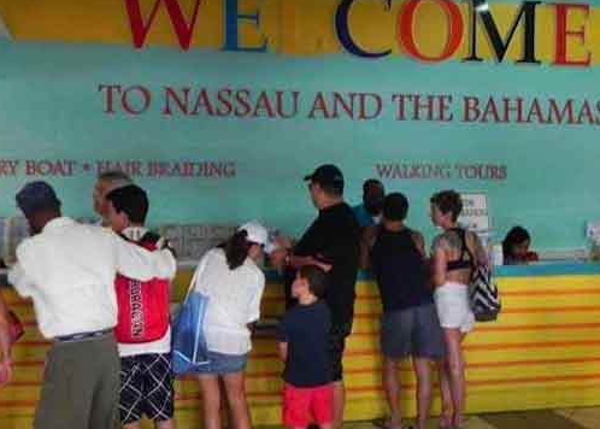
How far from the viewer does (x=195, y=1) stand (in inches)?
232

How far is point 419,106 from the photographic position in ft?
21.2

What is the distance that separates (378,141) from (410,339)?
2492 mm

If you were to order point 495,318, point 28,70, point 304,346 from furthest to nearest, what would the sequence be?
1. point 28,70
2. point 495,318
3. point 304,346

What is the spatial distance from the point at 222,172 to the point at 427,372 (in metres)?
2.58

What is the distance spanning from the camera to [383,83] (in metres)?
6.35

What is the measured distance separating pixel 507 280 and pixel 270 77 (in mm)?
2612

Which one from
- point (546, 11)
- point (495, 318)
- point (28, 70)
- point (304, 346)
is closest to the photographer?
point (304, 346)

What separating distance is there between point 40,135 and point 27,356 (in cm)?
210

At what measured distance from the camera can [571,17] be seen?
6803 mm

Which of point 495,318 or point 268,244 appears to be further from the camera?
point 495,318

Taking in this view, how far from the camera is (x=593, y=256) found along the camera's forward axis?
6746 mm

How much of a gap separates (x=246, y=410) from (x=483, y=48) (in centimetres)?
434

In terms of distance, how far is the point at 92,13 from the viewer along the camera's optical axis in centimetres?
570

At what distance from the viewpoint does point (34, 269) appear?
2.78m

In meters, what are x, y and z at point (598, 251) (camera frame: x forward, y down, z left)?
(6.76, 0.34, -2.77)

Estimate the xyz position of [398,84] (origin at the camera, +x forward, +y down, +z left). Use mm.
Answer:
(6391, -1157, -873)

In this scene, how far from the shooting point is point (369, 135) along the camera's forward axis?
6334mm

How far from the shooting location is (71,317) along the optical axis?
2.78 metres

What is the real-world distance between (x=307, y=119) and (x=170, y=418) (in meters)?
3.40

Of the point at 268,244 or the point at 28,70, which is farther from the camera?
the point at 28,70

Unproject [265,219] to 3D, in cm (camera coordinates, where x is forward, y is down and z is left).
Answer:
(609, 5, 30)

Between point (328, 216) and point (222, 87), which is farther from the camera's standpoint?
point (222, 87)
